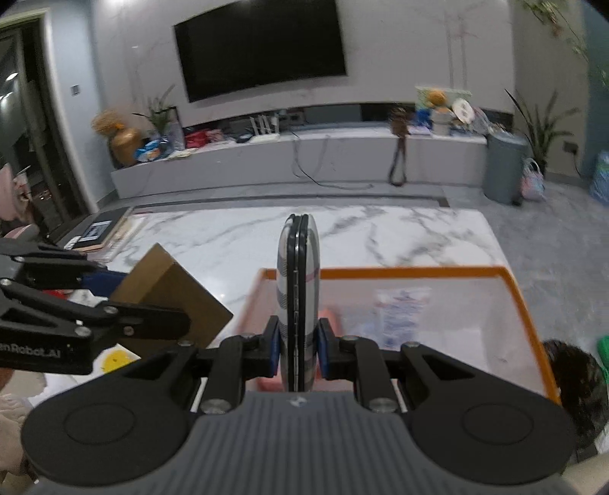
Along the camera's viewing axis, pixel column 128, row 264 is 61.5 centimetres out.
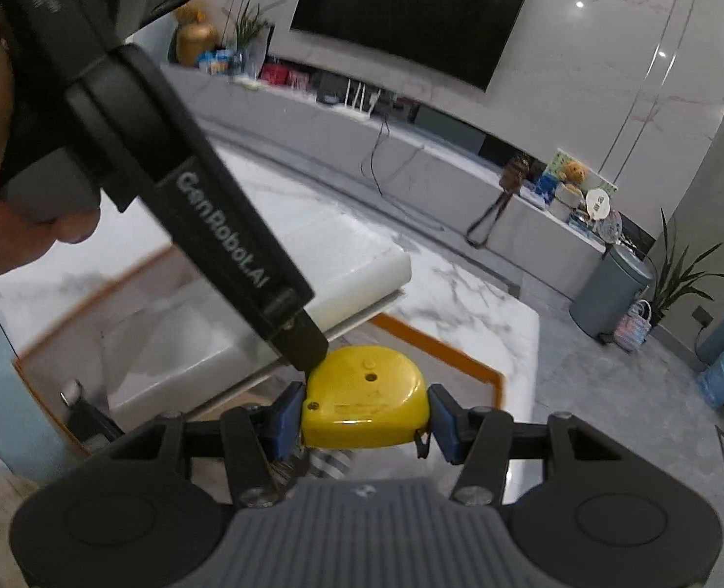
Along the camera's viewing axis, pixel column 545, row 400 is 106.8 centimetres out.
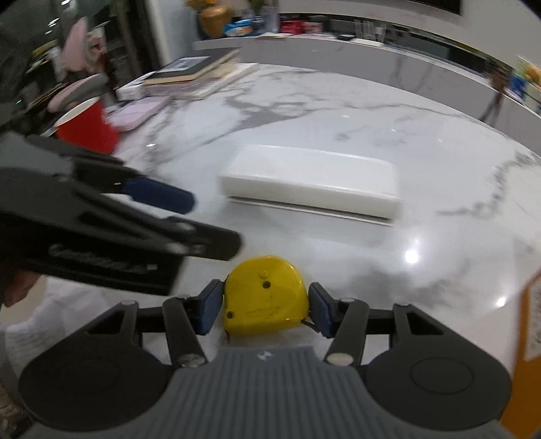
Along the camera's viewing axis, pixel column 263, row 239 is 20.3 centimetres out.
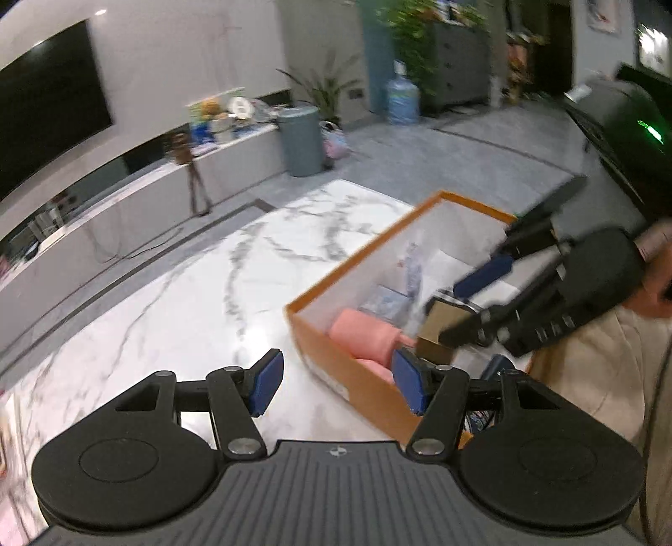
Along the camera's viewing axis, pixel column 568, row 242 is 12.6 centimetres out.
